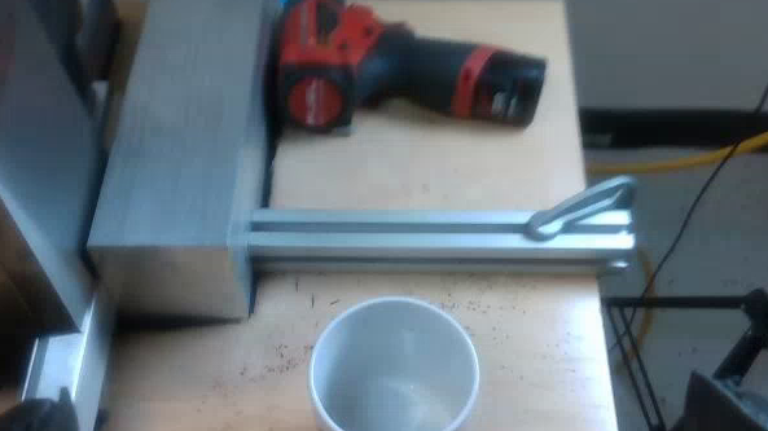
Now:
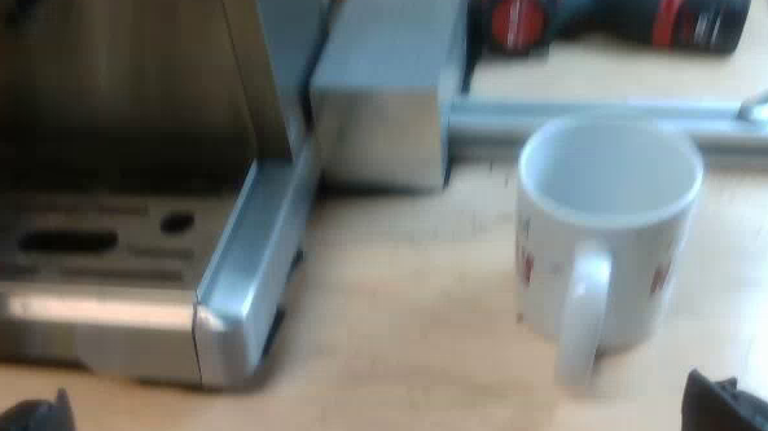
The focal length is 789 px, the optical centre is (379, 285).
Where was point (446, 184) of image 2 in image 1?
[252, 308]
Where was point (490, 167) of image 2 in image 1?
[296, 284]
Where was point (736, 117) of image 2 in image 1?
[526, 231]
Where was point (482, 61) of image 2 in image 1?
[285, 138]
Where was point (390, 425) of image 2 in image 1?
out of view
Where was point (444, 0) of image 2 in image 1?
[231, 112]
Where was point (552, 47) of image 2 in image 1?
[355, 117]
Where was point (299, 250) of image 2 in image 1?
[101, 412]
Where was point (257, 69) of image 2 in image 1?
[19, 266]
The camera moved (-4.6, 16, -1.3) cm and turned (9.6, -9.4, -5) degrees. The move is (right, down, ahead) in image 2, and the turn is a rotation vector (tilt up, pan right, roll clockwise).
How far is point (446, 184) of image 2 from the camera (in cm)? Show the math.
In image 1: (252, 308)
Lens distortion: small
Without the rotation = (252, 308) rotated by (-9.6, 9.4, 5) degrees = (374, 436)
Parallax in y = 436 - 184 = 252 px
Pixels from centre = 436 - 285 = 151 px
Depth = (focal length * move down - pixels from centre * move ahead) / parallax = (789 * 16 - 151 * (-1.3)) / 252 = (12624 - (-196.3)) / 252 = 12820.3 / 252 = 50.9 cm
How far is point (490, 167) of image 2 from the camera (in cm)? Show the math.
In image 1: (296, 284)
Lens distortion: small
Without the rotation = (296, 284) rotated by (-9.6, 9.4, 5) degrees = (420, 416)
Parallax in y = 416 - 167 = 249 px
Pixels from centre = 416 - 285 = 131 px
Depth = (focal length * move down - pixels from centre * move ahead) / parallax = (789 * 16 - 131 * (-1.3)) / 249 = (12624 - (-170.3)) / 249 = 12794.3 / 249 = 51.4 cm
